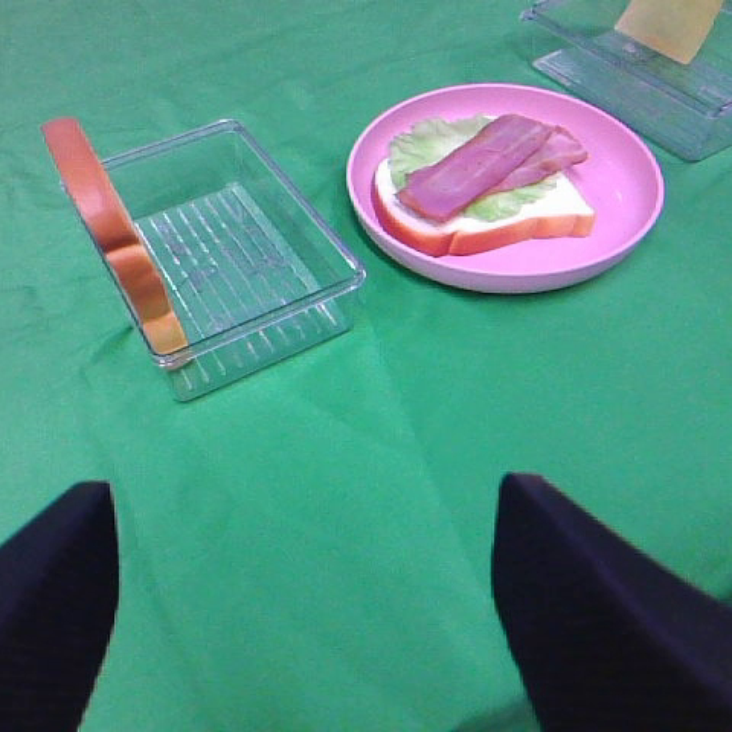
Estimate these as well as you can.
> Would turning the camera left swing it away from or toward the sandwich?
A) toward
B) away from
B) away from
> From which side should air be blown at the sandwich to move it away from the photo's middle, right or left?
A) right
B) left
B) left
